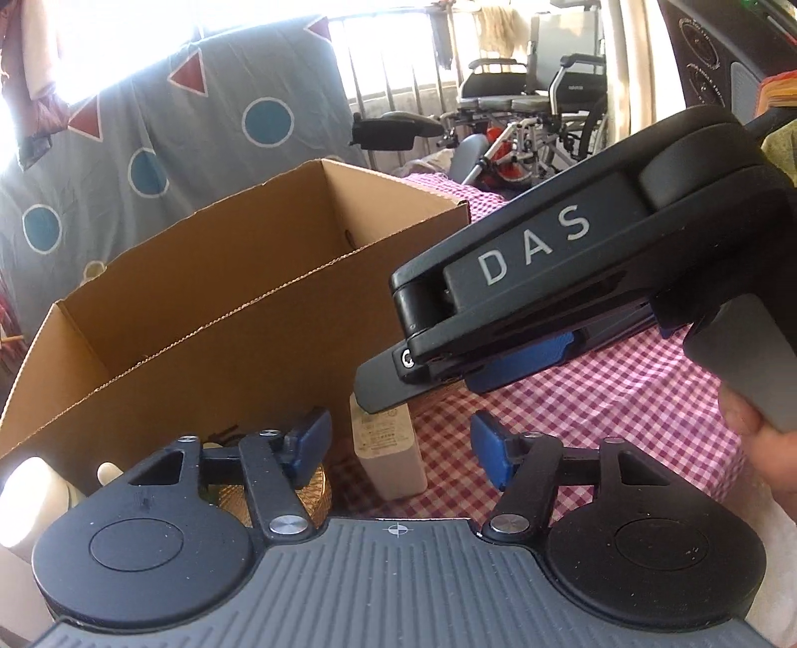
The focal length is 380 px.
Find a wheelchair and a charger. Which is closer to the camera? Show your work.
Wheelchair: at (538, 110), depth ~ 95.3 cm
Charger: at (389, 449), depth ~ 15.3 cm
Compare the depths: 15.3 < 95.3
Answer: charger
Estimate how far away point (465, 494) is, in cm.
17.2
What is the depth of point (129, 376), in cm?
12.2
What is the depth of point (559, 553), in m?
0.051
